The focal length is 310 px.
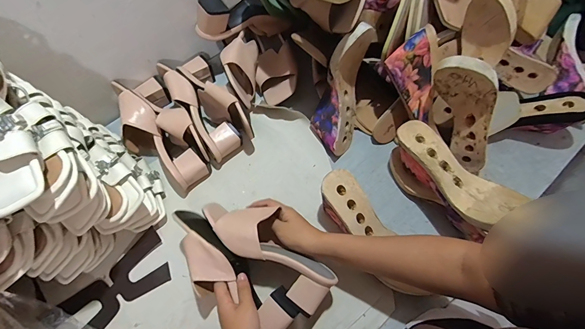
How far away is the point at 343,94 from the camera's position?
586 mm

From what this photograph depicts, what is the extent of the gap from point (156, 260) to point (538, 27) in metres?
0.86

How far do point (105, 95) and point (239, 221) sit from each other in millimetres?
379

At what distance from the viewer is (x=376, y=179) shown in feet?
2.00

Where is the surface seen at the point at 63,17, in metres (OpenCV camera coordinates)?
(-0.342, -0.220, 0.468)

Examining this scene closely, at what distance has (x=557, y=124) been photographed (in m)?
0.57

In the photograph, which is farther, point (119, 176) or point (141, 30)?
point (141, 30)

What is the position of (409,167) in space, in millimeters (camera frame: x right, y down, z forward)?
(206, 5, 553)

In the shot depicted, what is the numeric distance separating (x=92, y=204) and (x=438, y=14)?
0.65 meters

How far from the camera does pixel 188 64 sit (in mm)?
646

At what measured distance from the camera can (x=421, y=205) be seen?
582 mm

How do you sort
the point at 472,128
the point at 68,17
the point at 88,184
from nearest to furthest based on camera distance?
the point at 88,184 → the point at 68,17 → the point at 472,128

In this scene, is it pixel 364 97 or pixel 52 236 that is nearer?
pixel 52 236

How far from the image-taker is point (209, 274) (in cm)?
44.7

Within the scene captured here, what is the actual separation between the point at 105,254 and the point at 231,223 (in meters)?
0.24

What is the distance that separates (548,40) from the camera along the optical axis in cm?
70.8

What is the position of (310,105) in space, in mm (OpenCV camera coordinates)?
(38, -122, 644)

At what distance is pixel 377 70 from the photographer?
0.61 metres

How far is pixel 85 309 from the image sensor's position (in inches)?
19.84

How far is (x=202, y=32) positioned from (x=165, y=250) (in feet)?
1.35

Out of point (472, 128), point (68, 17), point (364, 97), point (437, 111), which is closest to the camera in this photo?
point (68, 17)

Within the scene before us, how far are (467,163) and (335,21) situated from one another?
357 millimetres

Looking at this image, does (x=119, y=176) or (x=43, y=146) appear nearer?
(x=43, y=146)
